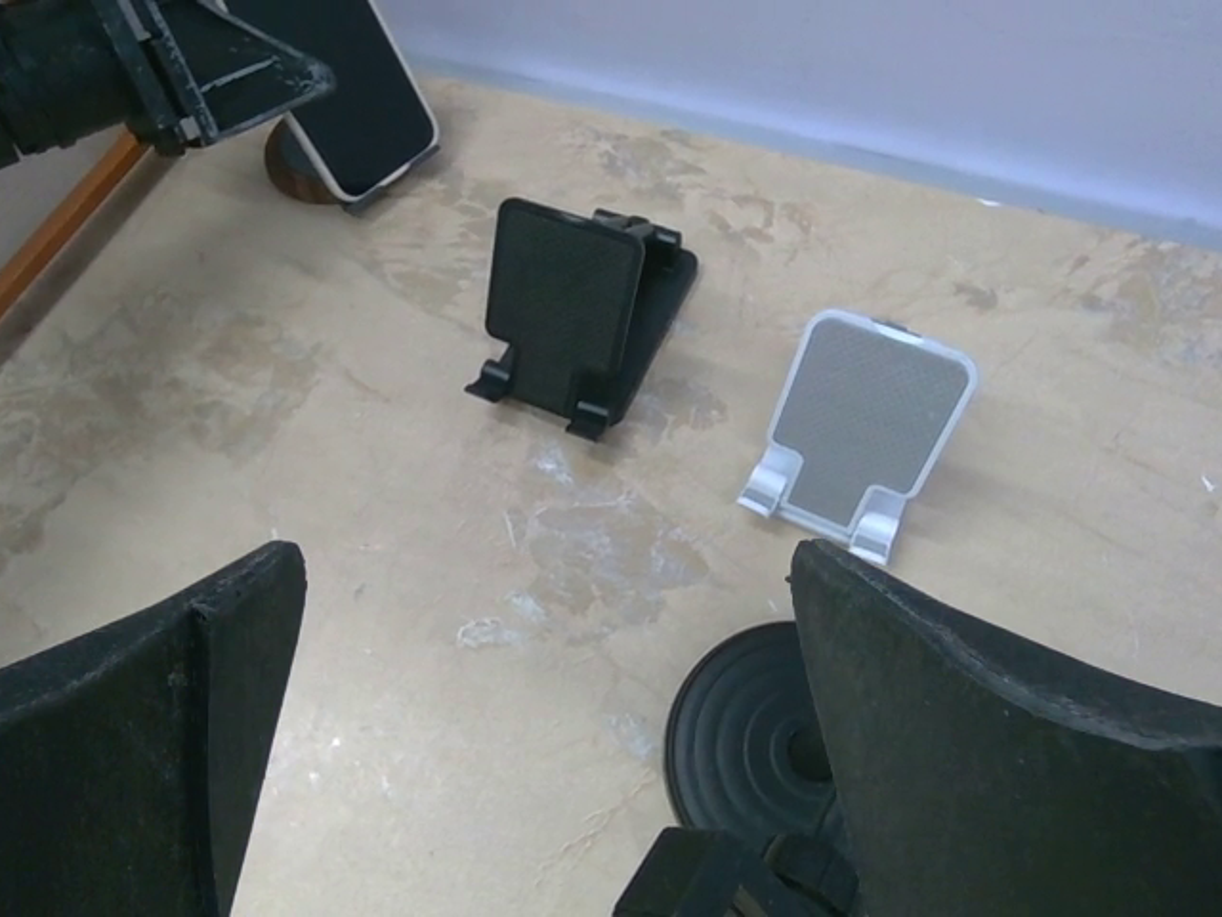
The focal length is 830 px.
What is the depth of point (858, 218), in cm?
45.9
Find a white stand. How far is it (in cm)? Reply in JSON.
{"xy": [869, 419], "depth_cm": 33.0}
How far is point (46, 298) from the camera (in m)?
0.485
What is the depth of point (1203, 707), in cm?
7.6
